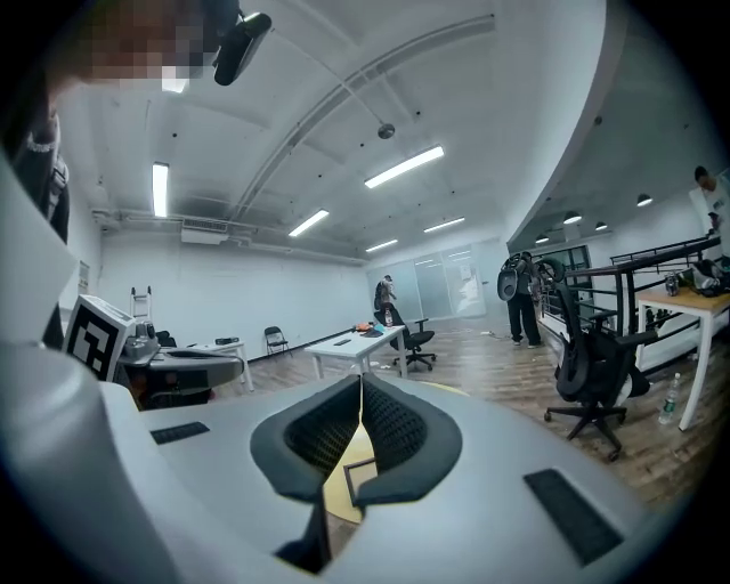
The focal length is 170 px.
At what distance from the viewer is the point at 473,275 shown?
4945 mm

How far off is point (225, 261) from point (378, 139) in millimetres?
4264

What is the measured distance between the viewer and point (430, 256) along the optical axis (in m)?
5.707

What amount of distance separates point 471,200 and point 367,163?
3.768 meters

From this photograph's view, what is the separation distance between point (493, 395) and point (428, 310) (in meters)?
4.638

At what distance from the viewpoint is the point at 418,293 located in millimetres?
6001

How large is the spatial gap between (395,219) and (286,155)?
4367 mm

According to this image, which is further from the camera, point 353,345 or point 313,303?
point 313,303

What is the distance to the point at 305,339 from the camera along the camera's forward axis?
4899mm

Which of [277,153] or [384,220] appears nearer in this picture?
[277,153]

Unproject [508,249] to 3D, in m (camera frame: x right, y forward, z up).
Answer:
(4.444, 4.278, 1.205)

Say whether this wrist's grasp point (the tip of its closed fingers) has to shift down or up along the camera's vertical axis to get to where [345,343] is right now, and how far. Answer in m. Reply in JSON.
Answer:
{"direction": "down", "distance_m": 0.436}

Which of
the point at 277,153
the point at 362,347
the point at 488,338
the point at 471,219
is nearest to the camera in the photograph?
the point at 362,347

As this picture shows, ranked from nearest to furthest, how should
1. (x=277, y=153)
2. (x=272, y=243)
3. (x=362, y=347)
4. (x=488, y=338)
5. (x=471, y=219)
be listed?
(x=362, y=347) < (x=277, y=153) < (x=488, y=338) < (x=272, y=243) < (x=471, y=219)

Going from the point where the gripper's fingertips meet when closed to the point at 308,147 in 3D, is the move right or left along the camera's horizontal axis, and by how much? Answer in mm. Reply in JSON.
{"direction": "left", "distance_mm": 869}

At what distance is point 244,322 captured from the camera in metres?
3.741

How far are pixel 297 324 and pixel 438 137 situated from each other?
553.4cm

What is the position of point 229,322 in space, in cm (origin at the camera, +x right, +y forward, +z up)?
(-311.4, 346.4, -78.9)

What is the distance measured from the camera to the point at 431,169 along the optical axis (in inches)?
128.18

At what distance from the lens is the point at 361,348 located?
1.279 m

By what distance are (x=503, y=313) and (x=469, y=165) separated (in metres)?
4.250

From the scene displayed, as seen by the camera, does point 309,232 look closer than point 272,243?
No

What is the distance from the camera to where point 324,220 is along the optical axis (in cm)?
508.3

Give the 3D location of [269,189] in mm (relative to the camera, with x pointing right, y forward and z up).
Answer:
(-1945, 3108, 2088)

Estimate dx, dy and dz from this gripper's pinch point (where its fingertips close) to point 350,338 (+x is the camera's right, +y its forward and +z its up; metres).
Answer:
(-0.107, 1.592, -0.445)

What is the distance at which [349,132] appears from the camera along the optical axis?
216.5cm

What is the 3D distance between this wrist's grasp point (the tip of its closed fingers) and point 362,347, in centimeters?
125.1
